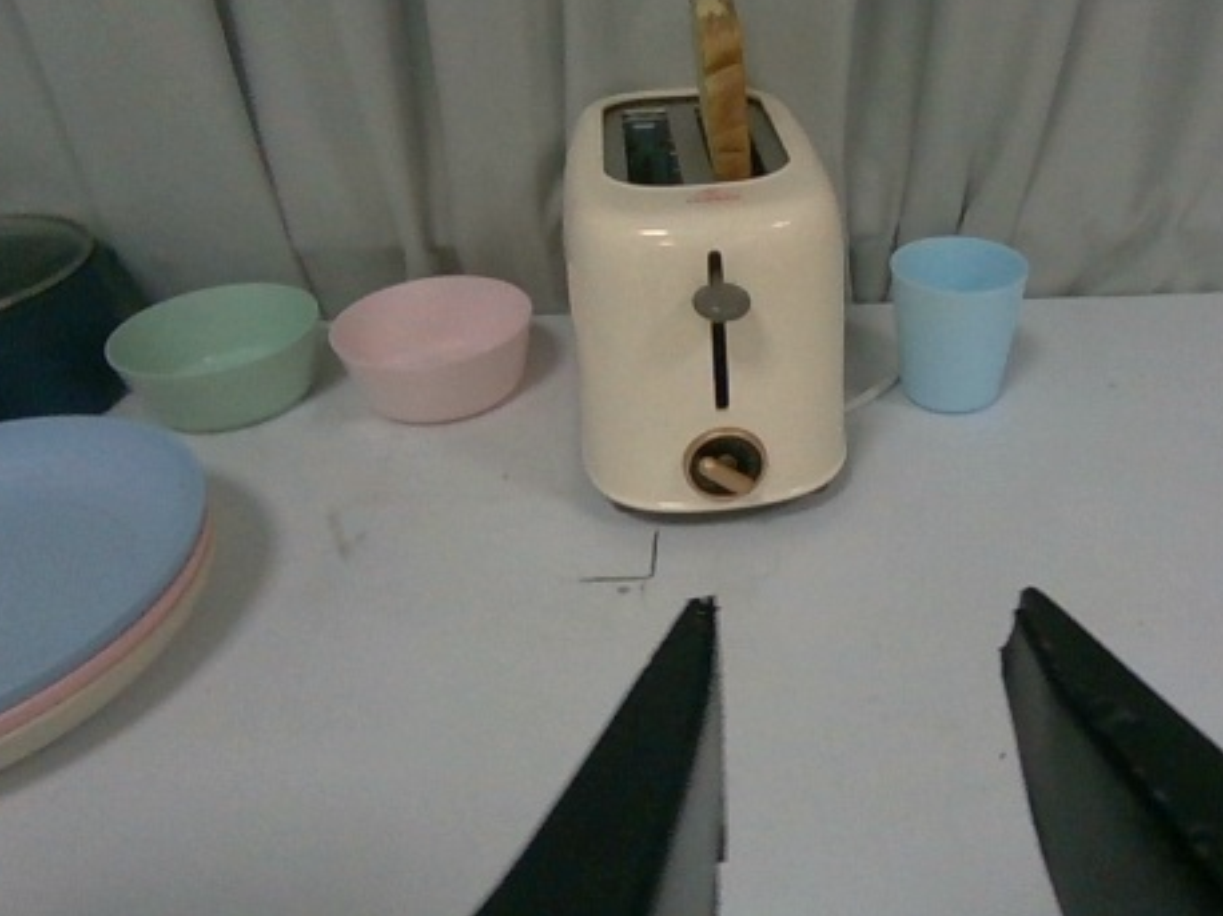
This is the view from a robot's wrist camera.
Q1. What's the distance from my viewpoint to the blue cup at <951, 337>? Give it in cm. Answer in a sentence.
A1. The estimated depth of the blue cup at <951, 337> from the camera is 58.3 cm.

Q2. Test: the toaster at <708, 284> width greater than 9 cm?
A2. Yep

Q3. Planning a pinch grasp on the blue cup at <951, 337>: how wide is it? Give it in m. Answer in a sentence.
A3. The breadth of the blue cup at <951, 337> is about 0.064 m.

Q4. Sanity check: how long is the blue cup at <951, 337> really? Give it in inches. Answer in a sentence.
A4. The longest measurement of the blue cup at <951, 337> is around 4.2 in.

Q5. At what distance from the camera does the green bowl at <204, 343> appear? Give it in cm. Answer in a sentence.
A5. The camera is separated from the green bowl at <204, 343> by 67.1 cm.

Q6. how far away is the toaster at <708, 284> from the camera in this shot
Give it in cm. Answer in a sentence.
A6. Measured from the camera, the toaster at <708, 284> is 46.2 cm away.

